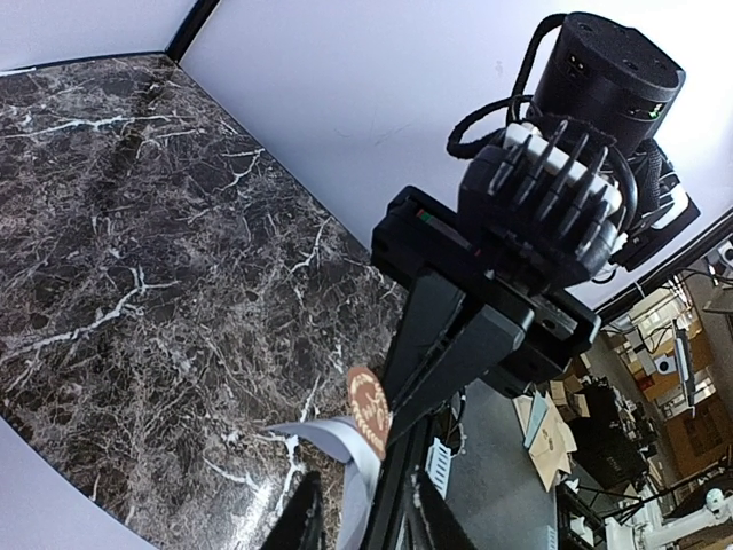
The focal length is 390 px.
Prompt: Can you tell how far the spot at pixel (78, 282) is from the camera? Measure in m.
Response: I'd say 0.302 m.

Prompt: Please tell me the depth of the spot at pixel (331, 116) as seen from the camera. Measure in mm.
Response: Around 685 mm.

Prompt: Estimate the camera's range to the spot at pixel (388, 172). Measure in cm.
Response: Roughly 70.6 cm from the viewpoint.

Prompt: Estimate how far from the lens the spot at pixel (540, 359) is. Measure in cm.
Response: I'd say 16.2 cm.

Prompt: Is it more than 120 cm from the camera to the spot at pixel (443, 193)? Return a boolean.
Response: False

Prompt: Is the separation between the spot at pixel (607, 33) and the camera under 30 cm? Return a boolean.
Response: True

